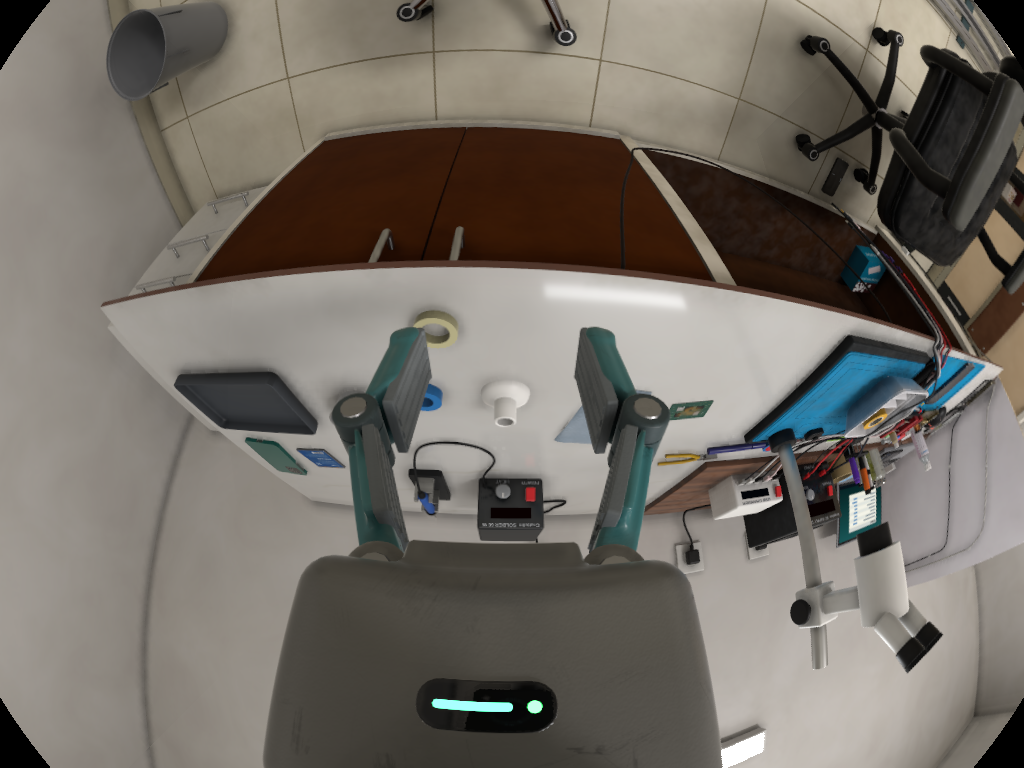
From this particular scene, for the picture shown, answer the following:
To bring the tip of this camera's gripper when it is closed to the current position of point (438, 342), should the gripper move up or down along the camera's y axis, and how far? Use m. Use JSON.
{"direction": "up", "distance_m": 0.030}

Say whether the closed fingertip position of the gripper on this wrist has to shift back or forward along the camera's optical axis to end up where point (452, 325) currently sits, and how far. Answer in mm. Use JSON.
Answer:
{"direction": "forward", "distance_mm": 154}

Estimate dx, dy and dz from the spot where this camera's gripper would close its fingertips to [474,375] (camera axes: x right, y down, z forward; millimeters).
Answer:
(-34, -3, 229)

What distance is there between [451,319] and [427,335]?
0.03m

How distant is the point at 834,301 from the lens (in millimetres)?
994

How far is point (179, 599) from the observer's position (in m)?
0.62

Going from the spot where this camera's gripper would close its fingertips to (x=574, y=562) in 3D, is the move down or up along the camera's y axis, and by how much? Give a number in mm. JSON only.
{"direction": "down", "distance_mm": 37}

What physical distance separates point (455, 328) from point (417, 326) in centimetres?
3.2

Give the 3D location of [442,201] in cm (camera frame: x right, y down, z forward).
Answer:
(-10.8, -28.3, 50.6)

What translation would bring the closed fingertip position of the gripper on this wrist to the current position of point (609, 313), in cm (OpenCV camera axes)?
(8.5, -5.3, 15.4)

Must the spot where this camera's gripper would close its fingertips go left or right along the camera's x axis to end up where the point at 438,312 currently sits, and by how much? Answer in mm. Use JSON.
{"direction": "left", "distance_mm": 56}

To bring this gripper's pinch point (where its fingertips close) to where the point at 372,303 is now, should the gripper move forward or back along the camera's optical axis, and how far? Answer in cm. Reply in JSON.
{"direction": "forward", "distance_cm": 14.2}

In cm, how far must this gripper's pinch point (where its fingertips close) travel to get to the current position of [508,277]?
14.4

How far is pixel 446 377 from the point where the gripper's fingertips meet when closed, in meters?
0.24

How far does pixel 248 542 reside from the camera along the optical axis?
0.77 metres

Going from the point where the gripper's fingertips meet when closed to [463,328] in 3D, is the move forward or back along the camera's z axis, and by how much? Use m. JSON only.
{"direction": "forward", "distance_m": 0.170}

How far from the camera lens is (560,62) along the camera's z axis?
0.62 metres

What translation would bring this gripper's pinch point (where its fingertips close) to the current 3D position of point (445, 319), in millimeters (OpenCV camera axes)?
(-50, -46, 150)

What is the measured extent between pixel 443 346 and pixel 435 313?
0.04 metres

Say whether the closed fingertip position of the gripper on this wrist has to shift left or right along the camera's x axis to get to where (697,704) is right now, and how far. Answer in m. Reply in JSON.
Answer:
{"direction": "right", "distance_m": 0.030}
